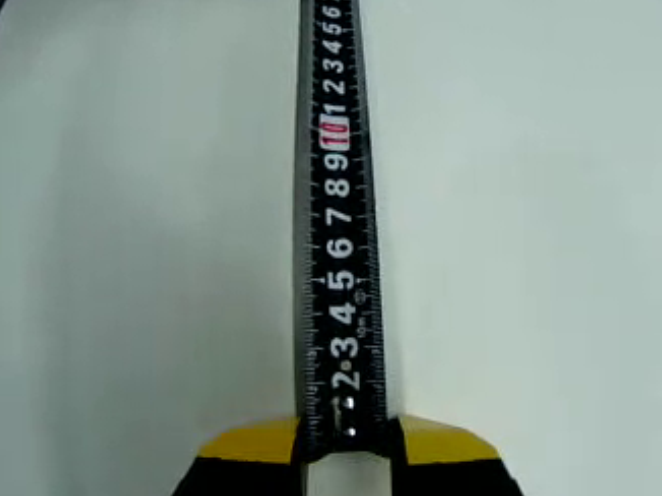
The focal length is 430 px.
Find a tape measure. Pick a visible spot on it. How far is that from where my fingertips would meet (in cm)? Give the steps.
Where the fingertips would meet: at (348, 414), depth ~ 12.5 cm
Tape measure: at (340, 332), depth ~ 12.1 cm
Forward = object depth - fingertip depth = 12.1 - 12.5 = -0.4 cm
Right of the fingertips ~ -0.3 cm
Down from the fingertips ~ -2.9 cm
Total distance = sqrt(forward**2 + right**2 + down**2) = sqrt((-0.4)**2 + (-0.3)**2 + (-2.9)**2) = 2.9 cm
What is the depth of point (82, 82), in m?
0.167
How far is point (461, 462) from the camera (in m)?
0.079
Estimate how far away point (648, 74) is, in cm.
17.0
